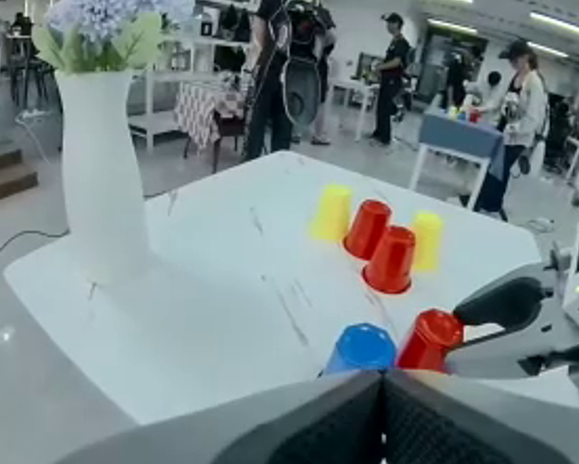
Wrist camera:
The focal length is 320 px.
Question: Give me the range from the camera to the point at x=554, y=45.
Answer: 3.53 metres

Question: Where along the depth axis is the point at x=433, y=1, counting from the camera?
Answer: 4.21 metres

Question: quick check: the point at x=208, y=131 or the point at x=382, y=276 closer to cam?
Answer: the point at x=382, y=276

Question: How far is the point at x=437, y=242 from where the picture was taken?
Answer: 0.46 metres

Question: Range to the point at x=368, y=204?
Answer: 0.46 metres

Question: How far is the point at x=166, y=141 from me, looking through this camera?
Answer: 3.09 metres

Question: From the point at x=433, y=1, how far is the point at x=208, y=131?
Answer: 4.70 metres

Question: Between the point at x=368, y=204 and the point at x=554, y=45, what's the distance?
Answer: 6.00 metres

